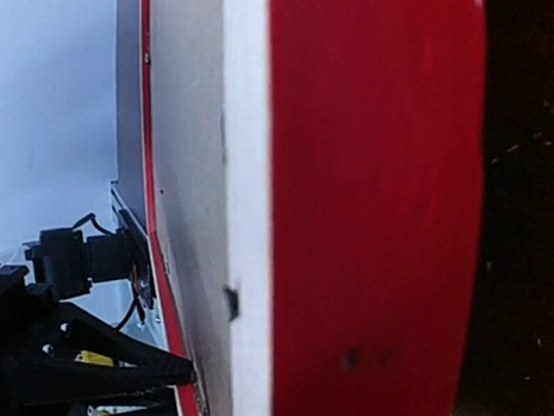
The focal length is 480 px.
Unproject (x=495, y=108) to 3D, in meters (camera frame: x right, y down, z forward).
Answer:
(0.063, -0.029, 0.124)

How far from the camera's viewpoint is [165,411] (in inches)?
7.68

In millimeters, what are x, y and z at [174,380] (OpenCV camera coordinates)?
(-44, 74, 193)

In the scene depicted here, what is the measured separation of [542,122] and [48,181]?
0.75 metres

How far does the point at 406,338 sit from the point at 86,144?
76.4 cm

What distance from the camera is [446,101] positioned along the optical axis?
0.05 m

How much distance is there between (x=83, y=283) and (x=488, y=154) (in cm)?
54.4

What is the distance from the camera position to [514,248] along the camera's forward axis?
4.89 inches

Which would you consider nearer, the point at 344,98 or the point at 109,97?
the point at 344,98

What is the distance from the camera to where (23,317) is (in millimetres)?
199

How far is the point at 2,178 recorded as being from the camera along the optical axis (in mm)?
680

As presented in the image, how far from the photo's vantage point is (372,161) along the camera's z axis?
0.158 ft

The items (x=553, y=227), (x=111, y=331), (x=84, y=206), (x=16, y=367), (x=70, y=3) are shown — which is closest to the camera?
(x=553, y=227)

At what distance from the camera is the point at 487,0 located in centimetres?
12.0

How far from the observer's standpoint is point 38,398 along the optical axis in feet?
0.55

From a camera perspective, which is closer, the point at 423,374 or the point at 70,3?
the point at 423,374

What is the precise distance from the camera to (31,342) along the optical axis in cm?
18.8

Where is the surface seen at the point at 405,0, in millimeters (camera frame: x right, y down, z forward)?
(14, -22, 46)

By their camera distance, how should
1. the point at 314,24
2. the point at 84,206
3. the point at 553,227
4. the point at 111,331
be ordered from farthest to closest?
the point at 84,206 → the point at 111,331 → the point at 553,227 → the point at 314,24

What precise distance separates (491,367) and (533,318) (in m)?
0.02

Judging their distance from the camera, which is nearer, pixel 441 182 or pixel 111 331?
pixel 441 182

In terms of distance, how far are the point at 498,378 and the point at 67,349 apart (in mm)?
183

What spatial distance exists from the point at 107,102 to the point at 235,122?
29.55 inches
